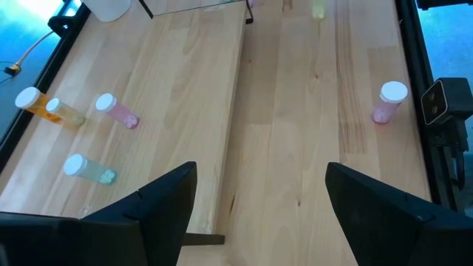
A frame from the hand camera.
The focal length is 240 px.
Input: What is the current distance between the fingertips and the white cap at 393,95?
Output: 0.240 m
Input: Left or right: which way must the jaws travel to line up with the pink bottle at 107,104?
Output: Left
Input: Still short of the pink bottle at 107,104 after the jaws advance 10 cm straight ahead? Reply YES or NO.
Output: YES
